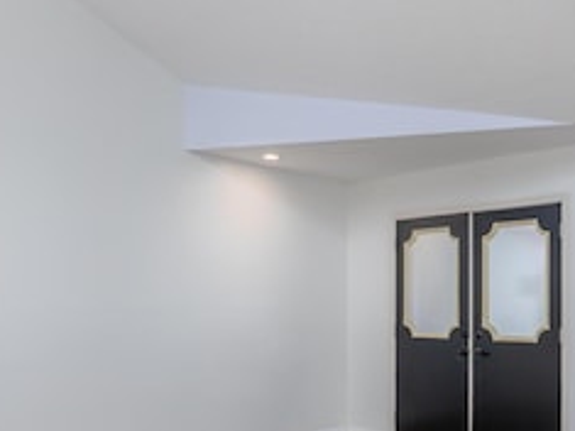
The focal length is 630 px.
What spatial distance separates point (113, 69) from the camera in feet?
16.7

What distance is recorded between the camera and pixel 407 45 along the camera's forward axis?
3821mm

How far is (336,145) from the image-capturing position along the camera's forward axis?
4.90 meters

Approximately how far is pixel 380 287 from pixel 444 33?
3094mm

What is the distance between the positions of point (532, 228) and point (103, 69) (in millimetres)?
3471

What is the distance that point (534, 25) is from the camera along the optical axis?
3317 mm

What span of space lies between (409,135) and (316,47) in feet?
2.93

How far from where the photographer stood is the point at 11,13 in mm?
4713

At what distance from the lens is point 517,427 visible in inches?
191

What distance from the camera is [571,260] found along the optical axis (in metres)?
4.69

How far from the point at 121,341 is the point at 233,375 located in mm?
1043

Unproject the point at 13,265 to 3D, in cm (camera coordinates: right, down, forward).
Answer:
(-172, 37, 449)

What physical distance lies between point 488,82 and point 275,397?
3.34 meters

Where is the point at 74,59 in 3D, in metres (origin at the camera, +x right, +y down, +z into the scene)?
(-1.40, -1.02, 4.92)

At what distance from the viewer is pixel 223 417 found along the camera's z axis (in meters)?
5.33

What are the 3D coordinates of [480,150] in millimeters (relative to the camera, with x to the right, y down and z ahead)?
(1577, -502, 4993)

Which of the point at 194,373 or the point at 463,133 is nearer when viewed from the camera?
the point at 463,133

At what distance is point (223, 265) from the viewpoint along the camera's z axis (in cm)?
552

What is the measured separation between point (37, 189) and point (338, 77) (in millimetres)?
2144
